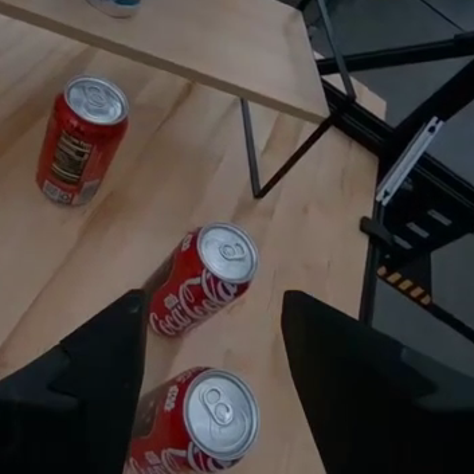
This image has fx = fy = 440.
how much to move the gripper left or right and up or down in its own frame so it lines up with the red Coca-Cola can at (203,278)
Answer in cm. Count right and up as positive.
0.9, -8.7
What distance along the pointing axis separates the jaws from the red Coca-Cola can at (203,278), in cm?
20.3
